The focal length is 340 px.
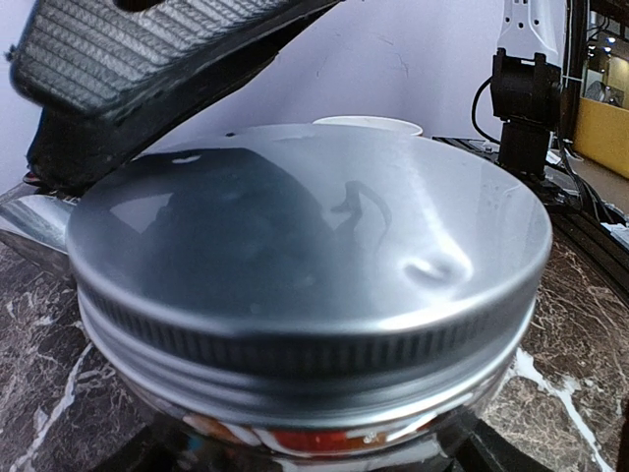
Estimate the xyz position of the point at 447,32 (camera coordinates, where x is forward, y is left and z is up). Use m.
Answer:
(0.475, -0.244, 0.354)

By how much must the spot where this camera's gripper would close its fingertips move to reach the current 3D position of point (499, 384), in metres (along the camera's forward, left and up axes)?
(0.032, -0.084, -0.012)

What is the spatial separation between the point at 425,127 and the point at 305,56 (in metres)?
0.246

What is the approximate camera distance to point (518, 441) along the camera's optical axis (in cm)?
9.9

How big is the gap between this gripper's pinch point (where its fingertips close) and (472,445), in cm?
4.8

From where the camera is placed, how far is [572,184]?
0.325m

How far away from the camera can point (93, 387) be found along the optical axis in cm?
12.4

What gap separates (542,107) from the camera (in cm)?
27.9

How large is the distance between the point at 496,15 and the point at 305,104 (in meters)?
0.405

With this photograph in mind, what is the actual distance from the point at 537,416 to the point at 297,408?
0.132 meters

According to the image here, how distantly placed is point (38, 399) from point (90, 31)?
0.539ft

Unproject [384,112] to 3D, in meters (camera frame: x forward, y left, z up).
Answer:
(0.547, -0.136, 0.216)

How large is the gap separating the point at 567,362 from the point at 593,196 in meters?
0.291

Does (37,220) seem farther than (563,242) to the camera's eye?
No

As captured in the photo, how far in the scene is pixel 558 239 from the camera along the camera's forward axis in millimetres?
235

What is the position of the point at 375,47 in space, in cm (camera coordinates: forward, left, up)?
(49.1, -11.5, 31.4)

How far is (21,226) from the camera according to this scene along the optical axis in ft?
0.487

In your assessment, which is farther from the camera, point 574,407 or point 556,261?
point 556,261

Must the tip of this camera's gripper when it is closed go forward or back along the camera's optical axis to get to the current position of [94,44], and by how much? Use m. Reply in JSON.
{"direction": "back", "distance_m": 0.061}

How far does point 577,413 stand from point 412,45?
1.844 feet

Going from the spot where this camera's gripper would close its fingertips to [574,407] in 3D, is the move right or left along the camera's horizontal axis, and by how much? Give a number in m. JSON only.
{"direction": "right", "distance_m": 0.119}

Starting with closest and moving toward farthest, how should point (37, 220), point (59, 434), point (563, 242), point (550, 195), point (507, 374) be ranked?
1. point (59, 434)
2. point (507, 374)
3. point (37, 220)
4. point (563, 242)
5. point (550, 195)

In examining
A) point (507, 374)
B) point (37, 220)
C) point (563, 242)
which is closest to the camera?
point (507, 374)

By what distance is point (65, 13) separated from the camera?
27 mm

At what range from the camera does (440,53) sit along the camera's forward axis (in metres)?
0.496

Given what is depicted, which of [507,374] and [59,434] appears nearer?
[59,434]

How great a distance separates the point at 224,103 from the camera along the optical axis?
20.49 inches
